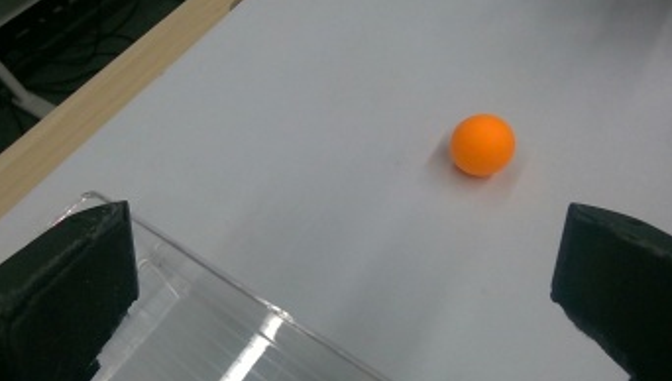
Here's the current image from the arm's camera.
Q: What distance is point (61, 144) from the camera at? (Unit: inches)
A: About 15.1 inches
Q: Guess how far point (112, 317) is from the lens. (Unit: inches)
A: About 2.9 inches
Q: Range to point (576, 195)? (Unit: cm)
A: About 28.8 centimeters
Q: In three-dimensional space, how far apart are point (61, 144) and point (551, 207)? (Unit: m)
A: About 0.412 meters
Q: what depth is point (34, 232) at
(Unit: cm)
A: About 30.8 centimeters
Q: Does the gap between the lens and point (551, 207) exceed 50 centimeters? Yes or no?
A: No
